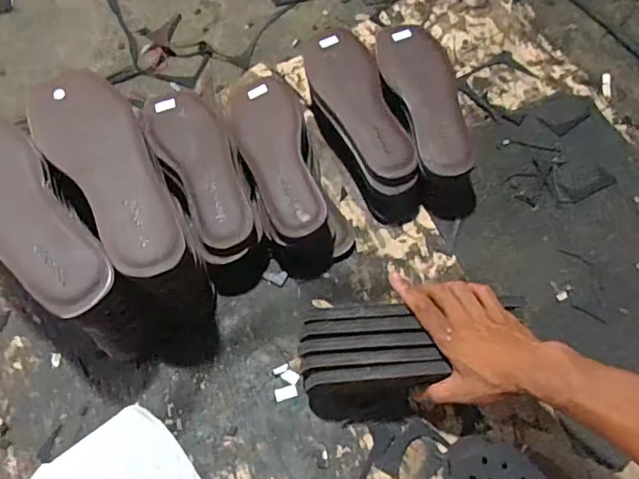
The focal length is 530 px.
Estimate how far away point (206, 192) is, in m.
0.624
